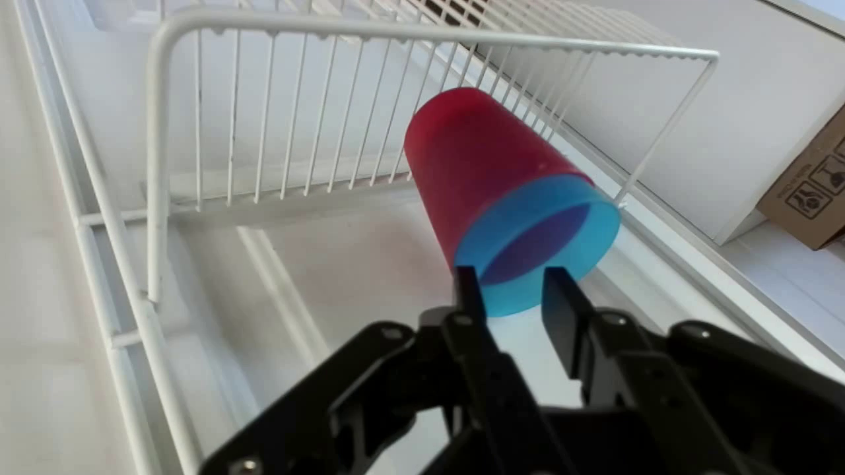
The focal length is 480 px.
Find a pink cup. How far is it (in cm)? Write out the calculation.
Position in the image: (485, 148)
Edge pixels: (438, 242), (555, 149)
Span in pixels = √((555 − 438)² + (242 − 149)²) = 149 px
Physical span ≈ 6.2 cm
Distance = focal length × physical span ÷ span in pixels = 480 × 6.2 ÷ 149 = 20.0 cm
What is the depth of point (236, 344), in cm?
19.4
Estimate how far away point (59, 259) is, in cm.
19.1
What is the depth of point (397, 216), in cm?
27.8
